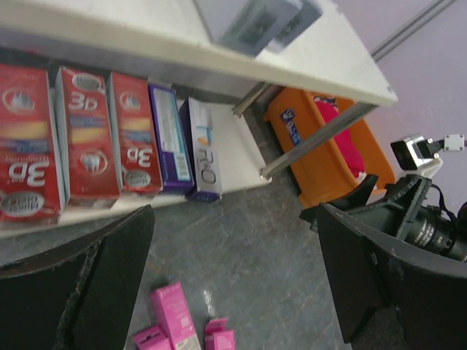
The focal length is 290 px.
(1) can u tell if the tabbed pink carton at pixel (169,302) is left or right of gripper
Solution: Left.
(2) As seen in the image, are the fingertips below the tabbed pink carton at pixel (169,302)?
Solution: No.
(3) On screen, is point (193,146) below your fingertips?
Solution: No.
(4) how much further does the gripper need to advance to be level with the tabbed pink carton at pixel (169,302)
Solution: 0.038 m.
